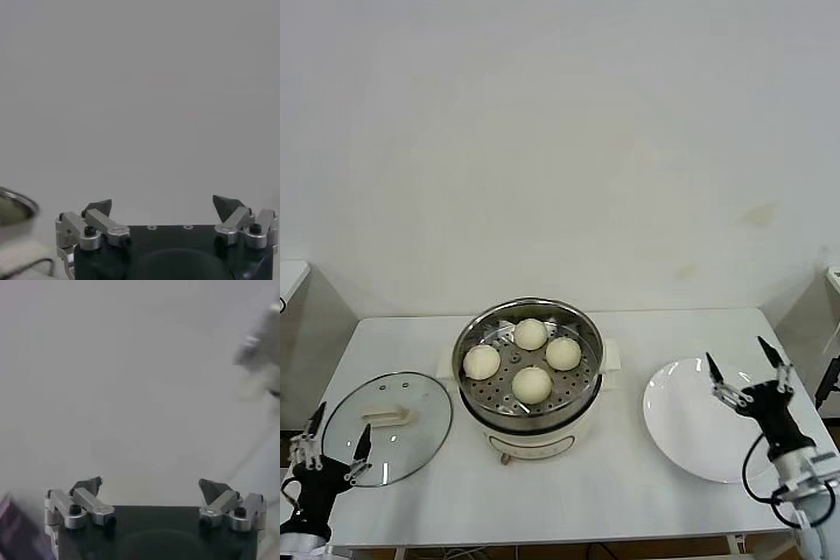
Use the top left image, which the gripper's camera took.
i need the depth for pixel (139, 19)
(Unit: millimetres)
692mm
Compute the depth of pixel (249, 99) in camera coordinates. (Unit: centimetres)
56.5cm
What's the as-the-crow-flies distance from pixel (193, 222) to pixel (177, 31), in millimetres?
474mm
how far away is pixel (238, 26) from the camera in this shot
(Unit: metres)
0.593m
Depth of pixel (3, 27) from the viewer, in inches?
33.2in
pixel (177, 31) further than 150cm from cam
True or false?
False
